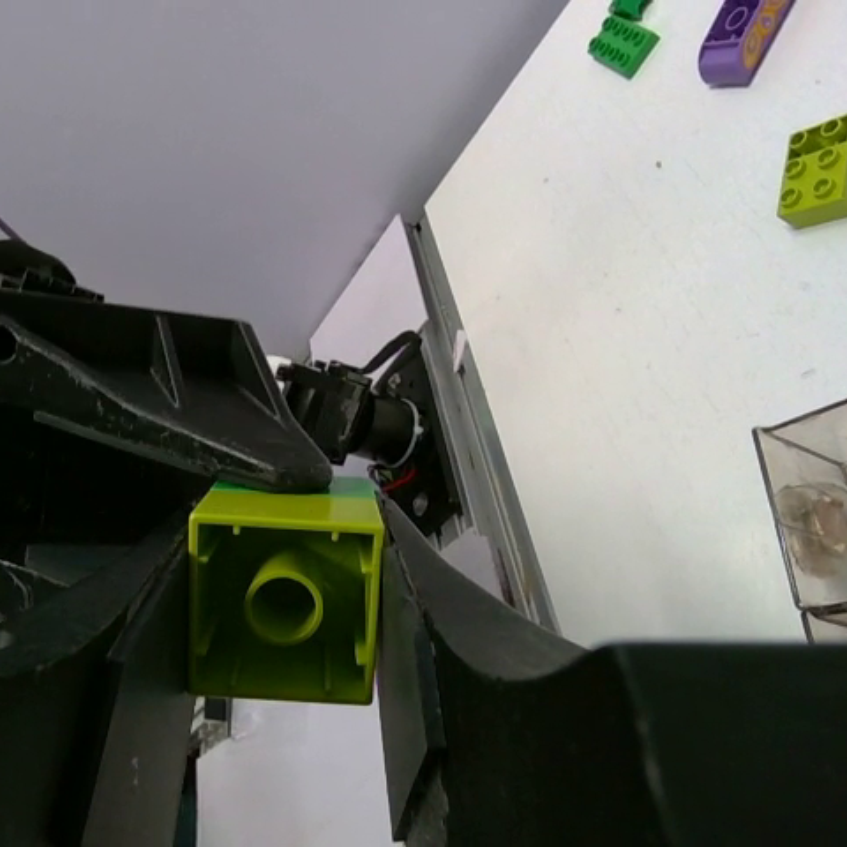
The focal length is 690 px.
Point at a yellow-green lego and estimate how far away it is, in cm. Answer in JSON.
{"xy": [830, 154], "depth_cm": 34.8}
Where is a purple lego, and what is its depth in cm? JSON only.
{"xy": [720, 69], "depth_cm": 42.7}
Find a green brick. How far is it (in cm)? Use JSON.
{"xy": [623, 44], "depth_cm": 52.6}
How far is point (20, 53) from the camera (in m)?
0.657
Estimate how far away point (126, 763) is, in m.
0.078
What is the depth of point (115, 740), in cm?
7.3
